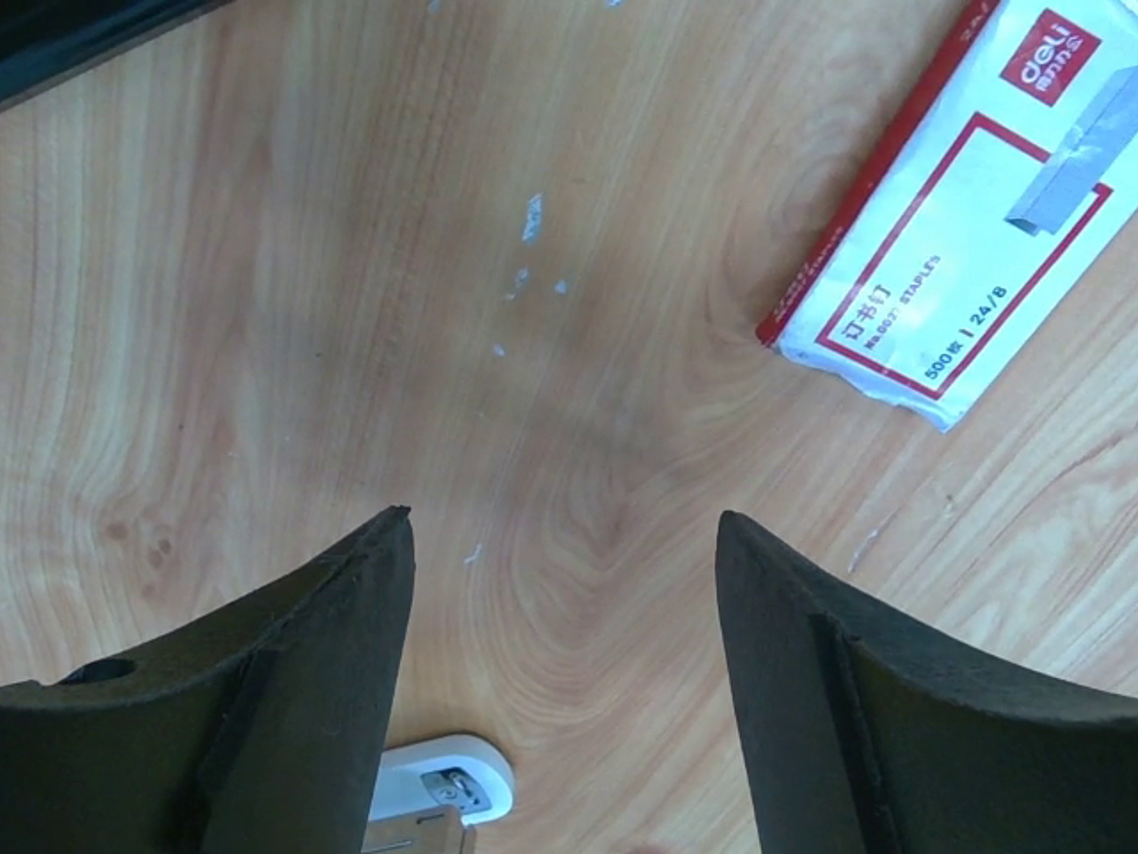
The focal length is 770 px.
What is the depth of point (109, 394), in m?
0.162
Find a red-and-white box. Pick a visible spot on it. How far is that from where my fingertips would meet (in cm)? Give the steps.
Where the fingertips would meet: at (563, 524), depth ~ 14.9 cm
Red-and-white box: at (1062, 105), depth ~ 11.4 cm
Ahead = object depth - fingertip depth = 11.4 - 14.9 = -3.5 cm
Right of the fingertips ~ 7.5 cm
Down from the fingertips ~ -6.7 cm
Distance = sqrt(ahead**2 + right**2 + down**2) = sqrt((-3.5)**2 + 7.5**2 + (-6.7)**2) = 10.6 cm
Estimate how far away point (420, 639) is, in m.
0.194
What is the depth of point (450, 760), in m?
0.204
